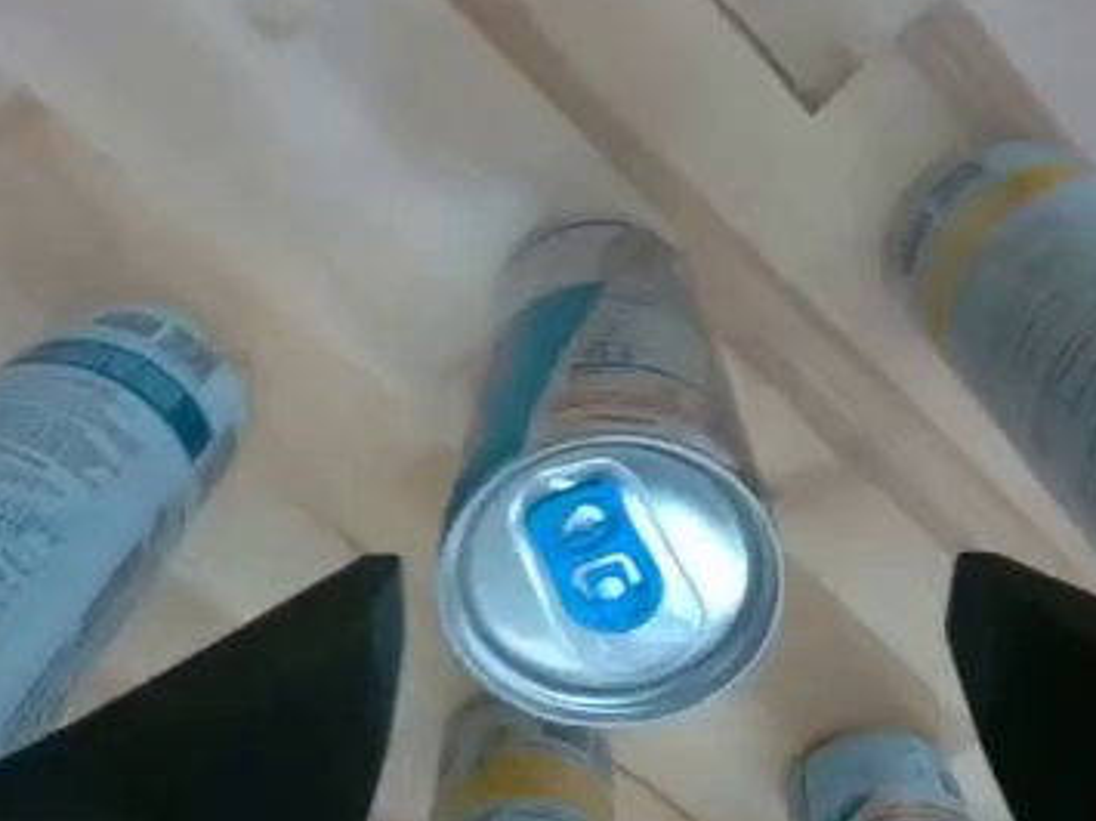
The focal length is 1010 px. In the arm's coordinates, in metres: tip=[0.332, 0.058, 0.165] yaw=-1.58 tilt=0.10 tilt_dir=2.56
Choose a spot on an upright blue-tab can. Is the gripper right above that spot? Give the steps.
Upright blue-tab can: pixel (606, 594)
Where the gripper would land: (692, 425)
Error right in the picture ≈ -0.013 m
Error up in the picture ≈ -0.022 m
Picture right, in the arm's axes = (cos(yaw), sin(yaw)) = (cos(-1.58), sin(-1.58)) = (-0.009, -1.000)
Picture up, in the arm's axes = (-sin(yaw), cos(yaw)) = (1.000, -0.009)
Move = error right * picture right + error up * picture up = -0.013 * (-0.009, -1.000) + (-0.022) * (1.000, -0.009) = (-0.022, 0.013) m
Target = tip + move = (0.332, 0.058) + (-0.022, 0.013) = (0.310, 0.071) m
Length of the move = sqrt((-0.022)^2 + 0.013^2) = 0.026 m
Lined up (within 0.02 m)? 0.026 >= 0.02, so no
